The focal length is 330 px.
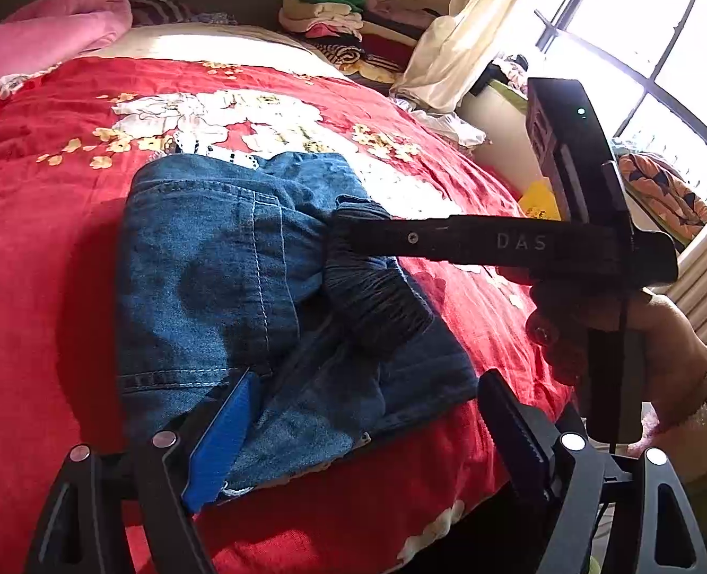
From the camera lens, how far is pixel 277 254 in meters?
0.144

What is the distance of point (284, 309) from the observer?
13.3cm

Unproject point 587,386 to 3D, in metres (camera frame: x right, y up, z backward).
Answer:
(0.123, -0.053, -0.134)

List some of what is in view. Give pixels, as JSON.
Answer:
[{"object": "red floral bedspread", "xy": [23, 250]}, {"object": "window", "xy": [686, 60]}]

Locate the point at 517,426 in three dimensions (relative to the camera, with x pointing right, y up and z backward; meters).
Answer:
(0.048, -0.041, -0.081)

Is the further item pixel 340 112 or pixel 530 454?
pixel 340 112

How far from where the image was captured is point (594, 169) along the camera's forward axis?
0.109 m

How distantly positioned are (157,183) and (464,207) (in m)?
0.352

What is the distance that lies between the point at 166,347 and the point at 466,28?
200.4cm

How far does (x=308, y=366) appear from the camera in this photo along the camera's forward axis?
0.423ft

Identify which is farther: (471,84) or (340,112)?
(471,84)

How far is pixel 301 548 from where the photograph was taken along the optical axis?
0.115m

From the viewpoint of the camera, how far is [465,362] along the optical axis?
0.184 meters

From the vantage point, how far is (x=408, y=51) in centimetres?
151.1

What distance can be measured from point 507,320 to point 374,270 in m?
0.176

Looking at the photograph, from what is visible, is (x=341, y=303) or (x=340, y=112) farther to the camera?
(x=340, y=112)

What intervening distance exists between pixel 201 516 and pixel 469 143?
1.639 m

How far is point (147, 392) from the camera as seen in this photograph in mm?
94
